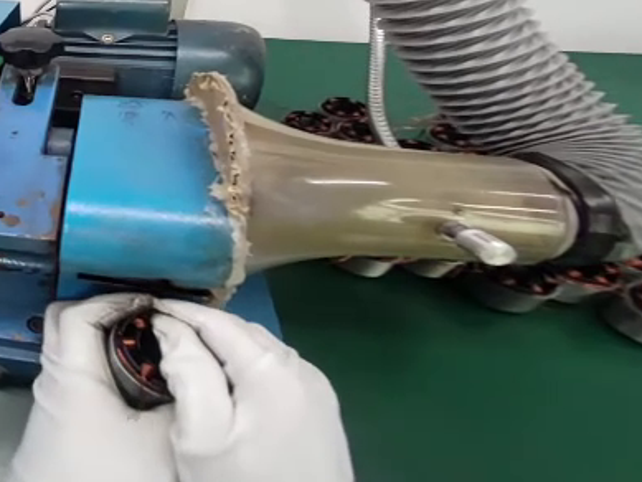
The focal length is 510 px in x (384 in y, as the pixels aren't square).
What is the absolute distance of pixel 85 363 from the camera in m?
0.239

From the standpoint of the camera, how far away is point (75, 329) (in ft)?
0.805

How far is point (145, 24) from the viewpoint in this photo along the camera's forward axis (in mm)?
389

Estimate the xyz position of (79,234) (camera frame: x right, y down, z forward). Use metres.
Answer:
(-0.091, 0.007, 0.233)

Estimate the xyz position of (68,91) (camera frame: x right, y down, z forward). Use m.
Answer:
(-0.152, -0.129, 0.354)

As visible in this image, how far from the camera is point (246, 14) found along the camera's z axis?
28.41 inches

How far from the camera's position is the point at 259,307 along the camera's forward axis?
0.402 metres

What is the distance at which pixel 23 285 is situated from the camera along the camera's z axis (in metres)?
0.284

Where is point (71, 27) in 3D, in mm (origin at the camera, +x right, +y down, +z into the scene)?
(-158, -209, 367)

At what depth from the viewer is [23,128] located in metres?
0.268

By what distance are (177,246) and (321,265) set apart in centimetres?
27.1

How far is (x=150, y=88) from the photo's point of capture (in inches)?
16.55

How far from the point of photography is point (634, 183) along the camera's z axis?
1.250 ft
